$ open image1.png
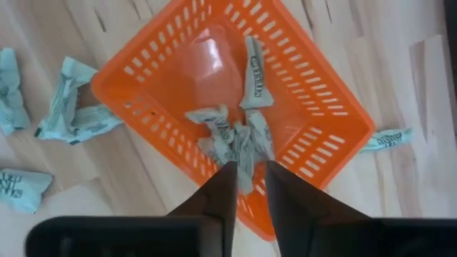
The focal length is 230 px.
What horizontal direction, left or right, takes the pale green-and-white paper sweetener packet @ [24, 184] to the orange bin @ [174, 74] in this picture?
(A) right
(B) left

A

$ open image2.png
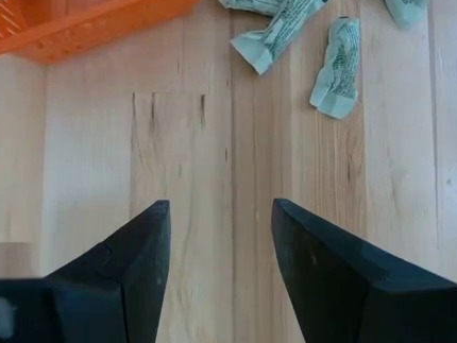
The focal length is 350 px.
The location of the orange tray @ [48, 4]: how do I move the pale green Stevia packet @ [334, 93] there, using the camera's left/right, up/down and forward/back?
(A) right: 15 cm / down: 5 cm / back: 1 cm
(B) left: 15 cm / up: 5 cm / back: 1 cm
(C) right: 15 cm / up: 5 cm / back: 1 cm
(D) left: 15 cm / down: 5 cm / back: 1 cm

B

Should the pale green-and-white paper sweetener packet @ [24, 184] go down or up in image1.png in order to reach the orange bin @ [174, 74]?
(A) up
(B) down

A

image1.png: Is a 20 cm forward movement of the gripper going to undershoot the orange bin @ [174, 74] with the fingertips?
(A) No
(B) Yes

A

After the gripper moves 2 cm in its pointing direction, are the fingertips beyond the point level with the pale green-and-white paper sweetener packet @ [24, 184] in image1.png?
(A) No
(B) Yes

A

